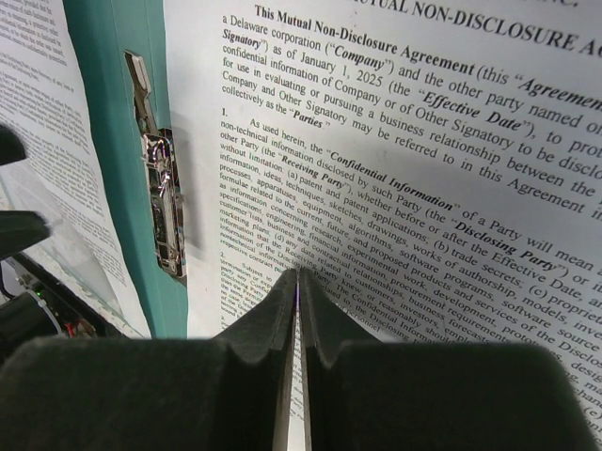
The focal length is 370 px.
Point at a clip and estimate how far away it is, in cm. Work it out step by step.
Pixel: (162, 178)
Edges: (142, 58), (177, 277)
Span in pixels = sqrt((177 - 142)^2 + (277 - 58)^2) = 222 px
Real span: about 10.2 cm
Depth = focal length * real span / span in pixels = 370 * 10.2 / 222 = 17.0 cm
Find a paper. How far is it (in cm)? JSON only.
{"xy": [57, 183], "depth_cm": 25.7}
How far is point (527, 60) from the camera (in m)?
0.078
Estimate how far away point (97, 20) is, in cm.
15.1
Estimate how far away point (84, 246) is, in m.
0.286
